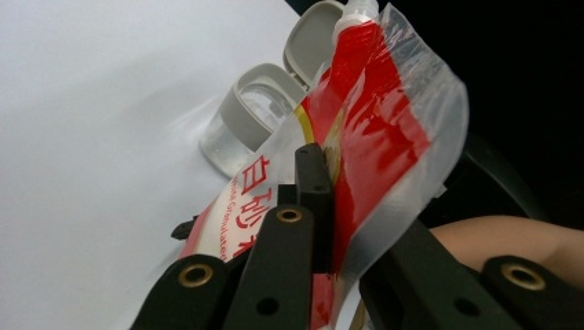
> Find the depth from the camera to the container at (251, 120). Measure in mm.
251 mm
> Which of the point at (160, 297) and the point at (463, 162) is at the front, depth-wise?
the point at (160, 297)
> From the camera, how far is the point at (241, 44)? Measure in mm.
432 mm
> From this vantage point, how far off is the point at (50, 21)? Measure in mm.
298 mm
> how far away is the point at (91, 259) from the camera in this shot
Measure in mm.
234 mm
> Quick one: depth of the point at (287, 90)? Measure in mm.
304 mm
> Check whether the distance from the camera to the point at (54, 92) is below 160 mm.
no
